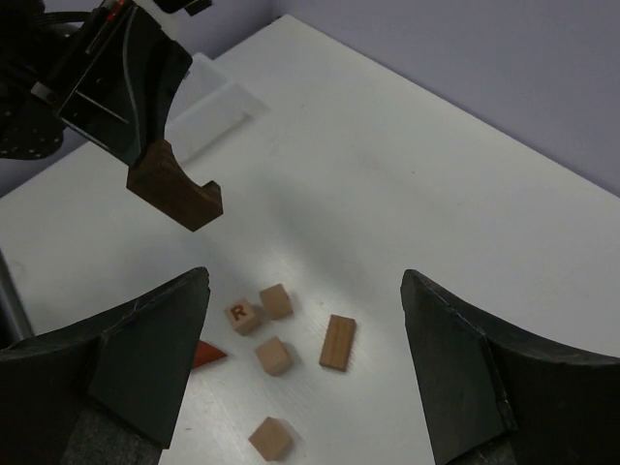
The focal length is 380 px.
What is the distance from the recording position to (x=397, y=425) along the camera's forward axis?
1.304ft

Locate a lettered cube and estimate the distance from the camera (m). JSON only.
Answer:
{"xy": [242, 314], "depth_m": 0.457}

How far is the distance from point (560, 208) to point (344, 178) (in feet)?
0.959

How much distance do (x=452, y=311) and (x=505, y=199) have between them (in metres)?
0.472

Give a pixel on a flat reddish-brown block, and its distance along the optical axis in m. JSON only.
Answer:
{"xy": [337, 341], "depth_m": 0.438}

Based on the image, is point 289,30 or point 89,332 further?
point 289,30

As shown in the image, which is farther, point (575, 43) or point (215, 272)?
point (215, 272)

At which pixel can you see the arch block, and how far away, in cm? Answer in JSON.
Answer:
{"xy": [173, 189], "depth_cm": 24.5}

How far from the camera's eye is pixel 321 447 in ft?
1.308

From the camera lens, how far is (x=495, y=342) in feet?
0.252

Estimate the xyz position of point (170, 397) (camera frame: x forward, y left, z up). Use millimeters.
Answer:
(111, 44, -49)

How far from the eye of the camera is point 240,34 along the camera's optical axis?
2.729 ft

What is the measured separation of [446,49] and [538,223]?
0.931 feet

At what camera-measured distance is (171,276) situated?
53.3cm

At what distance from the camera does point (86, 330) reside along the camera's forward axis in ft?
0.278

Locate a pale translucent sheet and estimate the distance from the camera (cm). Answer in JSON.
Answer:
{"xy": [218, 101], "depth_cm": 61.0}

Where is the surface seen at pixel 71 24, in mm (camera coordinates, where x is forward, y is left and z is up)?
(305, 200, 167)

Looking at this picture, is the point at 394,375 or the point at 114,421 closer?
the point at 114,421

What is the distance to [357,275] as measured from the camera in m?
0.490

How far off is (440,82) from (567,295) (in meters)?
0.369

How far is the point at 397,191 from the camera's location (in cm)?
54.6
